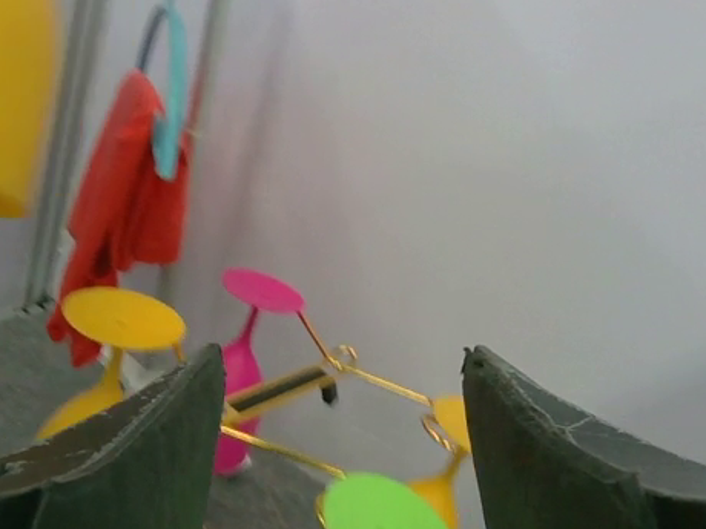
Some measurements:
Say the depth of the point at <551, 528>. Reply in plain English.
Looking through the camera, the point at <551, 528> is about 85 millimetres away.
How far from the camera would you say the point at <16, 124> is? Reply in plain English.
The estimated depth of the point at <16, 124> from the camera is 178 millimetres.
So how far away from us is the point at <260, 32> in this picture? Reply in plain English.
The z-distance from the camera to the point at <260, 32> is 719 millimetres.
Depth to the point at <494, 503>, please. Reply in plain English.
Relative to the camera, the point at <494, 503> sits at a depth of 115 millimetres.
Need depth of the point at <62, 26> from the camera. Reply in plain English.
From the look of it, the point at <62, 26> is 808 millimetres from the camera.
